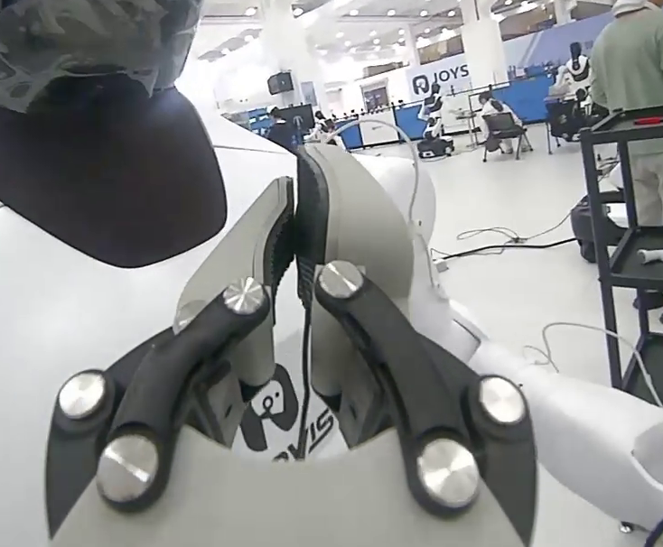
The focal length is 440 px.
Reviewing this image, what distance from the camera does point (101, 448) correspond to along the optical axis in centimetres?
6.8

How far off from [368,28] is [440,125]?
1.773 metres

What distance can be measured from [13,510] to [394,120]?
20.973ft

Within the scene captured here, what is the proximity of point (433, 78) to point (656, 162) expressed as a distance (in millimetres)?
4730

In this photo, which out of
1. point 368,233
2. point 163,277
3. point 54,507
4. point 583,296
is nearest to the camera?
point 54,507

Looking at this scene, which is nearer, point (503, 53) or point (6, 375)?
point (6, 375)

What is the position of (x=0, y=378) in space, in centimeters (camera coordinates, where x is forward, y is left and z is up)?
(15.6, 12.3, -4.1)

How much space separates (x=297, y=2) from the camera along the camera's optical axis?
546.8 cm

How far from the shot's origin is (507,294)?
307.1cm

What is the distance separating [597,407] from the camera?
46.5cm

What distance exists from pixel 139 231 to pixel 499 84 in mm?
6661

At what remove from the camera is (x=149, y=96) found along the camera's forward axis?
0.198 meters

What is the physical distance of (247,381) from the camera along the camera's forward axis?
9.4 cm

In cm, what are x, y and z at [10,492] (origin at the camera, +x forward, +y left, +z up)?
(15.5, 11.4, -8.0)

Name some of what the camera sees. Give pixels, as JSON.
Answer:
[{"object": "zip tie", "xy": [307, 317]}]

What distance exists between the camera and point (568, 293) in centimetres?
294.0

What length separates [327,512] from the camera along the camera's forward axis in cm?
6.2

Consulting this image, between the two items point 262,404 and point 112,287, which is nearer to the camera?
point 112,287
